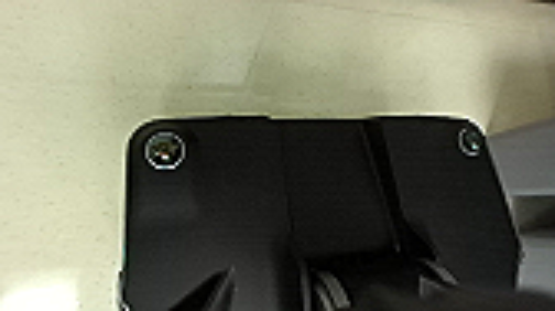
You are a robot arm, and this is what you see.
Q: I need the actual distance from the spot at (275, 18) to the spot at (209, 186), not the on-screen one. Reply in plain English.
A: A string stretched from the spot at (275, 18) to the spot at (209, 186) would measure 61.1 cm.
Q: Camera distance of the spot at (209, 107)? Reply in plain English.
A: The camera is separated from the spot at (209, 107) by 75.4 cm.
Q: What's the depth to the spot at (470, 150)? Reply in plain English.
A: Along the camera's viewing axis, the spot at (470, 150) is 55.3 cm out.
